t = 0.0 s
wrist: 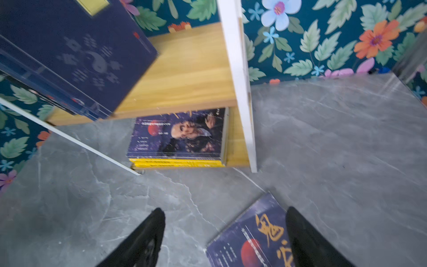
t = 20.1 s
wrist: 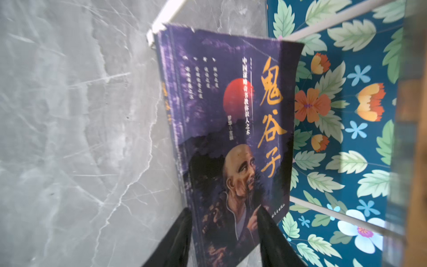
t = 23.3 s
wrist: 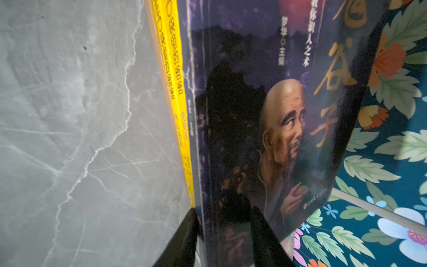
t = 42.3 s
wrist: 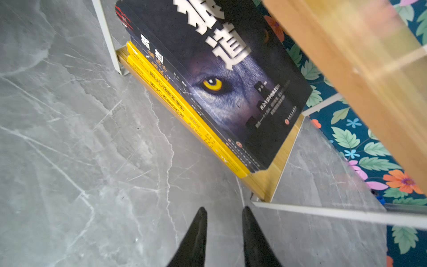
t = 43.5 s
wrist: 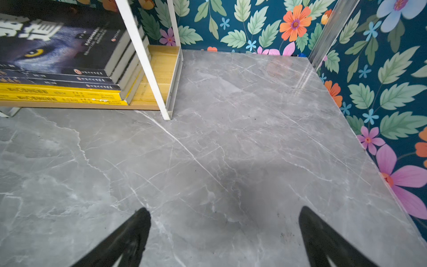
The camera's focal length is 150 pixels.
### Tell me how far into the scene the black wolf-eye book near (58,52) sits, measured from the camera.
approx. 21.5 centimeters

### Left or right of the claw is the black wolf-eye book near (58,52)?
left

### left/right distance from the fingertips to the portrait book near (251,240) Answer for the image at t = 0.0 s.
5.0 centimeters to the right

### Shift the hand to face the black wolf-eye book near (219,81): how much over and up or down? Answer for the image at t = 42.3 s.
0.2 centimeters to the left / 5.8 centimeters up

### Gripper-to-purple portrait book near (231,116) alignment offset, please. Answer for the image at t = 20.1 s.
0.9 centimeters to the right / 3.6 centimeters up

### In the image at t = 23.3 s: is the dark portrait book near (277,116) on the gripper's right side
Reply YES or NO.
YES

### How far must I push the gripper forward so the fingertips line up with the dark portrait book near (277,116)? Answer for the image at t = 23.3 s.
approx. 2.1 centimeters

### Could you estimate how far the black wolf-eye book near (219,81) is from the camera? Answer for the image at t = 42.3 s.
approx. 16.4 centimeters

